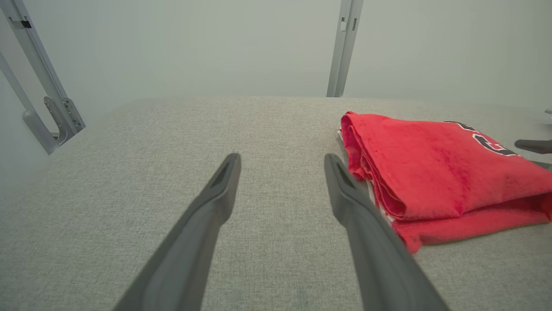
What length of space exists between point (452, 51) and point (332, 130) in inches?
28.92

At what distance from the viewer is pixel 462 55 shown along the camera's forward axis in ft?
2.39

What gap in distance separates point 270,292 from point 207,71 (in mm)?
734

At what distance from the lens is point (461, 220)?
0.632 ft

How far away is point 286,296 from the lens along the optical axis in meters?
0.16

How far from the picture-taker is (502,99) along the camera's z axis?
32.24 inches

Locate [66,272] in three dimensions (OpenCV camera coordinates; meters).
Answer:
(-0.178, 0.105, 0.165)

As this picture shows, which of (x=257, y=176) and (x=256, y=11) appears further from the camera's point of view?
(x=256, y=11)

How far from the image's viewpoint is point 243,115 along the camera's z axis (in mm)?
372

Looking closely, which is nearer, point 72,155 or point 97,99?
point 72,155

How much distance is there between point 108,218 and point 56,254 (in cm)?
4.8

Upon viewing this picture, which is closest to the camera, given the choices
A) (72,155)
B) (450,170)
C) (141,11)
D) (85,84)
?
(450,170)

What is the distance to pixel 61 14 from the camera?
2.016 ft

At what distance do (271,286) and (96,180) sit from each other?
24.2 cm

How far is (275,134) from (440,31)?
0.76 meters

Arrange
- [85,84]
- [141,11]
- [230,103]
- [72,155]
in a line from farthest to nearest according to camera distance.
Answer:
[85,84], [141,11], [230,103], [72,155]

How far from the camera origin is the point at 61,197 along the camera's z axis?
228 millimetres

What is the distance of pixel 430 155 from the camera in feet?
0.77

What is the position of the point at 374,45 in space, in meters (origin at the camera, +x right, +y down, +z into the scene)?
(0.341, -0.354, 0.711)

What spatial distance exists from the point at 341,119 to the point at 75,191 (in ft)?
1.13

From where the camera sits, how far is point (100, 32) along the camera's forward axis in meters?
0.65

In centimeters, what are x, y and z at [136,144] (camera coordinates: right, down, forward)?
(-20.6, -0.6, 30.5)

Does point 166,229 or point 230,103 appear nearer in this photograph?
point 166,229
